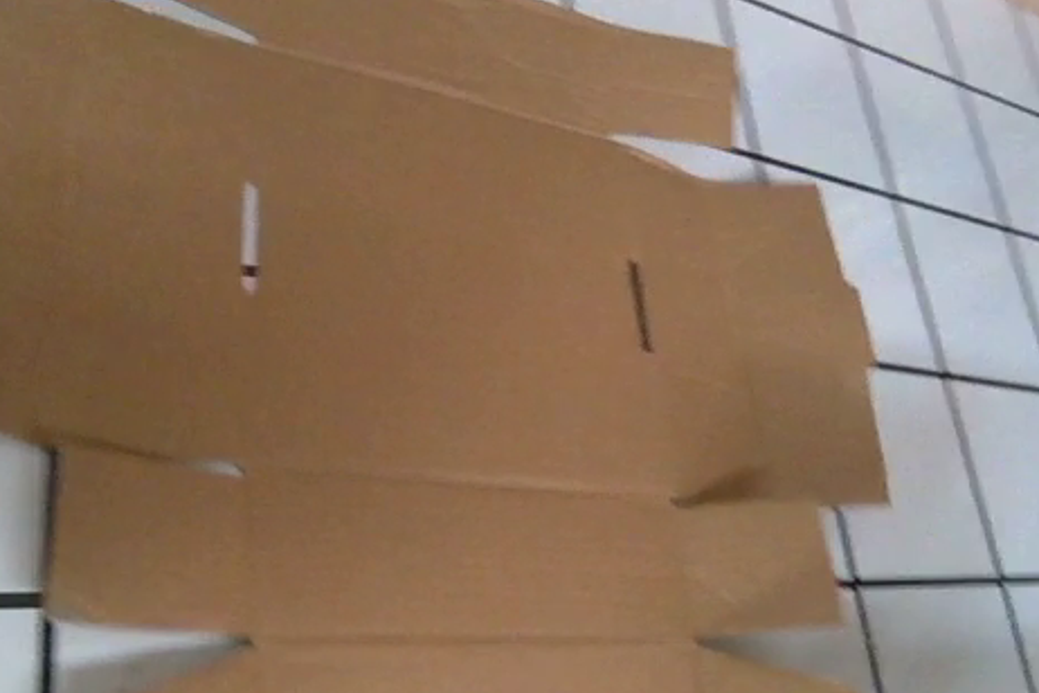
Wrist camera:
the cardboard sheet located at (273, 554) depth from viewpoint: 9.8 in.
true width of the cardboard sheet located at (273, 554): 1.9 in.
